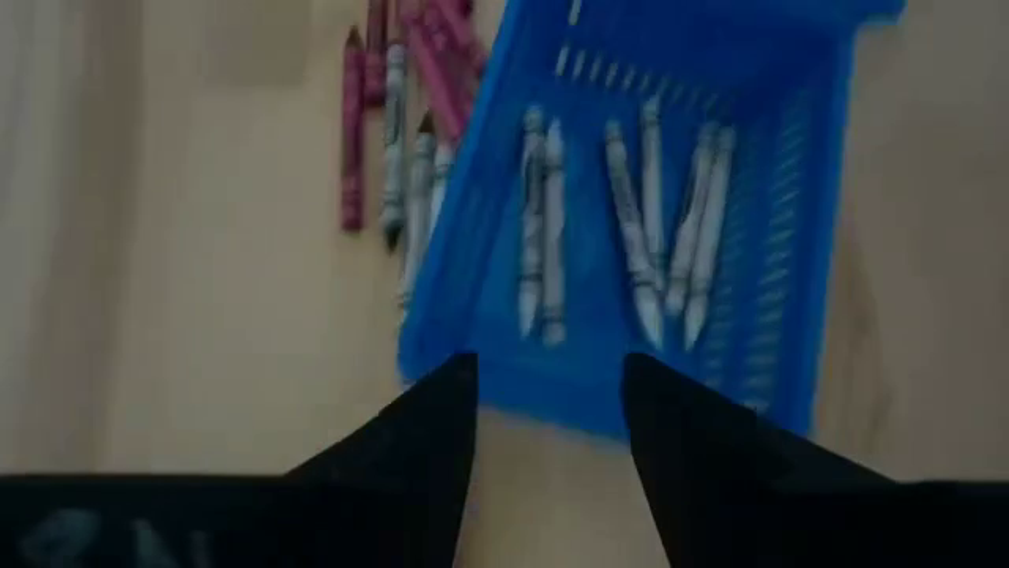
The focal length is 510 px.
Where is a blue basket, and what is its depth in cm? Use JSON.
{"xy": [748, 60], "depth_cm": 19.1}
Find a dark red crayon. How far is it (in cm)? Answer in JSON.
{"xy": [352, 172], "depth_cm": 20.1}
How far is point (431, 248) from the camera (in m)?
0.143
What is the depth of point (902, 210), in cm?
21.7
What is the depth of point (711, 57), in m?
0.195
